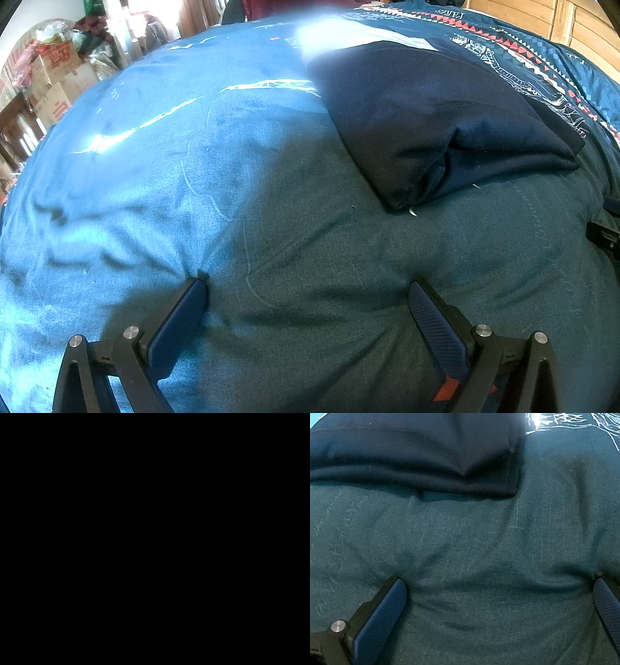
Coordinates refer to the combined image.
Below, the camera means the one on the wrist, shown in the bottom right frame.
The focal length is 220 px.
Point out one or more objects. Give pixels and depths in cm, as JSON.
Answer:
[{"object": "dark navy garment", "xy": [416, 436], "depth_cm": 13.8}, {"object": "blue bedspread", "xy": [536, 542], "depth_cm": 10.2}]

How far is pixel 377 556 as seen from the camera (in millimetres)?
114

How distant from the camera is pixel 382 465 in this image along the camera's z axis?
13.7cm

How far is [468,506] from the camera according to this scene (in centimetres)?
12.4

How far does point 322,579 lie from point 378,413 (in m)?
0.14

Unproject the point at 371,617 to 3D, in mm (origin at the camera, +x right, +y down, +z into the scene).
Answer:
(-39, 32, 79)

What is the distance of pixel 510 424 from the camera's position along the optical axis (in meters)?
0.15

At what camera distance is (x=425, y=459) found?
0.13m

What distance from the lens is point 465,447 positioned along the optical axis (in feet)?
0.42

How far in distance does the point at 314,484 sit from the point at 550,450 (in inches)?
8.01

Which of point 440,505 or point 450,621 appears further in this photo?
point 440,505

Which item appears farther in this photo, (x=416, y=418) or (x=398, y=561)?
(x=416, y=418)

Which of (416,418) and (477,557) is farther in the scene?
(416,418)

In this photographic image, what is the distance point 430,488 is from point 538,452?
0.08 m

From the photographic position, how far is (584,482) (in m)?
0.11

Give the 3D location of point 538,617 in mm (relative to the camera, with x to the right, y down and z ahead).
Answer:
(31, 35, 87)

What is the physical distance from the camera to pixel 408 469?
0.438 feet

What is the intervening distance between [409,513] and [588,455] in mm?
126
